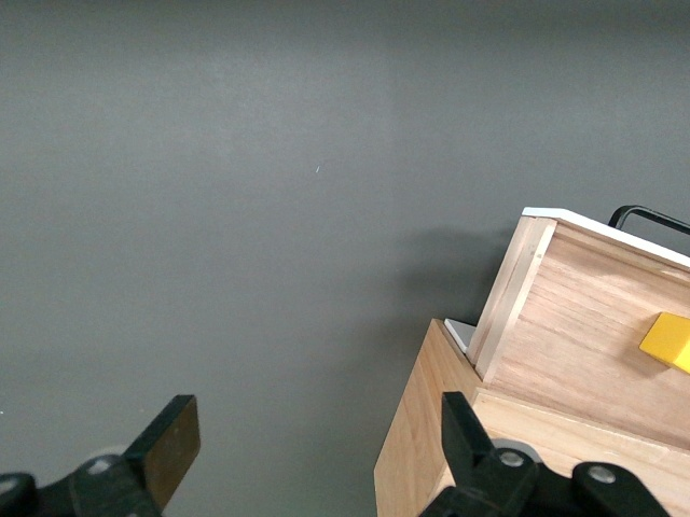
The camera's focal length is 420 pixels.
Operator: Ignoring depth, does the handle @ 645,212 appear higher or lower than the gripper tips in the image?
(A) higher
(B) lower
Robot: A
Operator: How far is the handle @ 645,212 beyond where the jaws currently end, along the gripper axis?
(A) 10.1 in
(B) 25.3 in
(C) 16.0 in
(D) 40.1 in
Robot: A
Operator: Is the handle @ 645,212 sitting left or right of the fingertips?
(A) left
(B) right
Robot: B
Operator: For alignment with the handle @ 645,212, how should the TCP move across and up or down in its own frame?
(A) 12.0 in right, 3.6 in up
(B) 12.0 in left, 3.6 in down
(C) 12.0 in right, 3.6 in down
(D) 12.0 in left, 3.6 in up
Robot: A
